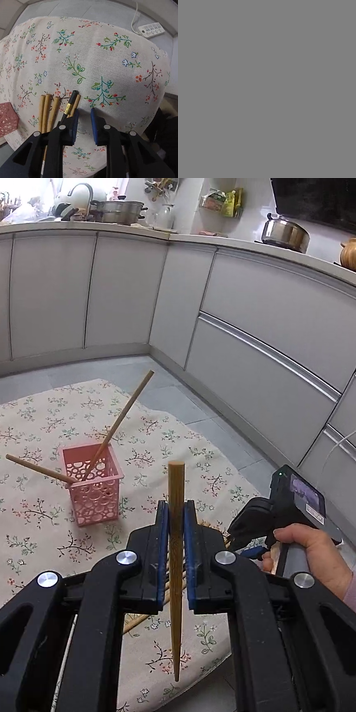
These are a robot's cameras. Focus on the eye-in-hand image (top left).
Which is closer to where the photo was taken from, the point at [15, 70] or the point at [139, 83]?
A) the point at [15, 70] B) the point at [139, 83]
B) the point at [139, 83]
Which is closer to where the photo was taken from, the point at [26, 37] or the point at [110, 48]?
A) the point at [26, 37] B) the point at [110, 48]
B) the point at [110, 48]
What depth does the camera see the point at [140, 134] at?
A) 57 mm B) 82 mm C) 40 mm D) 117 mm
D) 117 mm
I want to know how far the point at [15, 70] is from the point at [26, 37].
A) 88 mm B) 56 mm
A) 88 mm
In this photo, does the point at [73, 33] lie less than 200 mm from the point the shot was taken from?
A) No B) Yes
B) Yes
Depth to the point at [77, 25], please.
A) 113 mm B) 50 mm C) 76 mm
A) 113 mm
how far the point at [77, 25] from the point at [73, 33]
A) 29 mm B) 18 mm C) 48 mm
B) 18 mm
